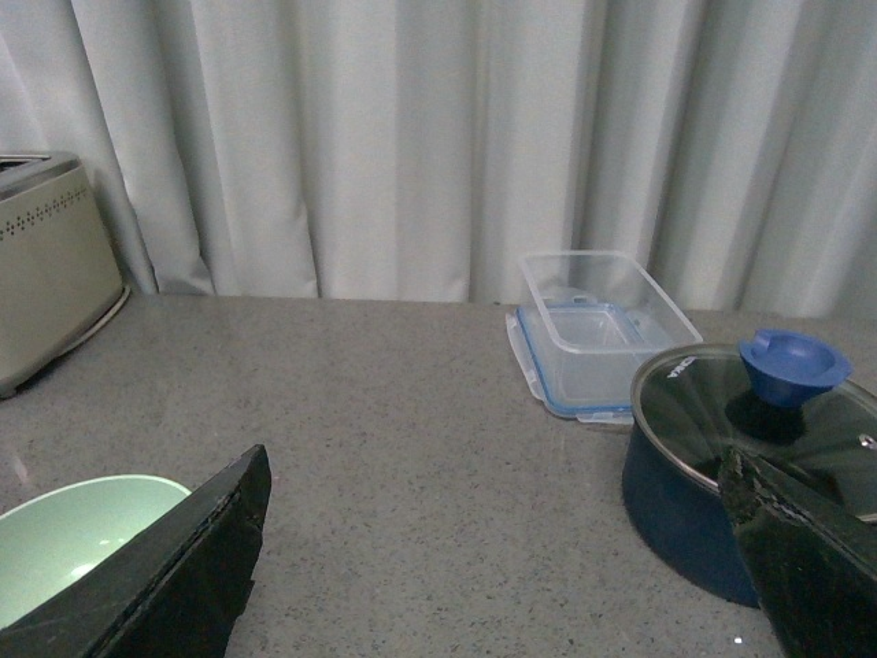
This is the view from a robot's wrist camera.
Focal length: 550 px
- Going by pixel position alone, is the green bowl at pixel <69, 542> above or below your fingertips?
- below
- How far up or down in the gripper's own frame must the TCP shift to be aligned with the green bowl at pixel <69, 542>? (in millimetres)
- down 210 mm
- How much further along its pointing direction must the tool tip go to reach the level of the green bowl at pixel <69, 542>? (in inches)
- around 5.9 in
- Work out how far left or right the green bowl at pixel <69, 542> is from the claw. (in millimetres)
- left 239 mm
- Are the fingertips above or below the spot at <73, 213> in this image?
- below
